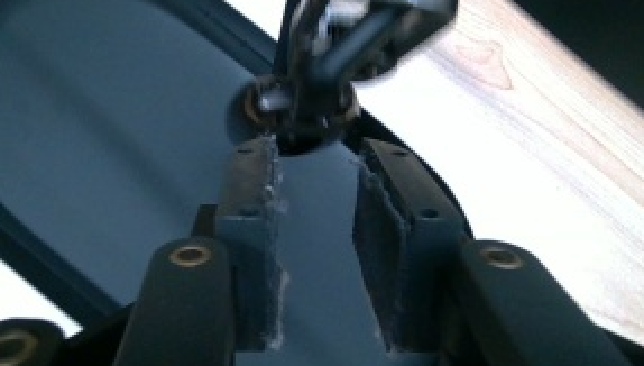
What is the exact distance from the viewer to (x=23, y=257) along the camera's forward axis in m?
0.23

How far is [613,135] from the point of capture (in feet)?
0.95

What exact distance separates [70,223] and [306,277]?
121 millimetres

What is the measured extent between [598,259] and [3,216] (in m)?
0.31

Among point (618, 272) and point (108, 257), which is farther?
point (618, 272)

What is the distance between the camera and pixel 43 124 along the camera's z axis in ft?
0.77

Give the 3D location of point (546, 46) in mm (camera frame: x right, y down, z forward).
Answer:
(127, -79, 288)

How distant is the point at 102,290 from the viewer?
9.14 inches

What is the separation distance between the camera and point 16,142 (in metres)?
0.23

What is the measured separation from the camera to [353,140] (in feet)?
0.84

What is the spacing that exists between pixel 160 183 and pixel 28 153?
0.221ft

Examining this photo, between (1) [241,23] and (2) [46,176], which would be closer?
(2) [46,176]

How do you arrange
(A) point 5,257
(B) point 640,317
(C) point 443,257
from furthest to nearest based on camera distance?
(B) point 640,317
(A) point 5,257
(C) point 443,257

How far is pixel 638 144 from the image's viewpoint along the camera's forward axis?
0.29 m

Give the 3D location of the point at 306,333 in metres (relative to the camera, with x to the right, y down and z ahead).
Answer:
(-0.009, 0.075, 0.249)

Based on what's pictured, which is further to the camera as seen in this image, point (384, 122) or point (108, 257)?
point (384, 122)

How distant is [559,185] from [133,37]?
0.799ft

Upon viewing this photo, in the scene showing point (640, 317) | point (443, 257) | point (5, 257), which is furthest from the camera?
point (640, 317)

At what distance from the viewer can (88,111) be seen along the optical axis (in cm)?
23.8

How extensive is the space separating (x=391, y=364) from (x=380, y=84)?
146 mm

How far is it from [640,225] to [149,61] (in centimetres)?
28.2

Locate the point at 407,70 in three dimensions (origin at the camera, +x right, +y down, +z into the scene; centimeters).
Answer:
(4.6, -6.2, 27.2)

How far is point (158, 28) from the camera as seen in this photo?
24.6 centimetres
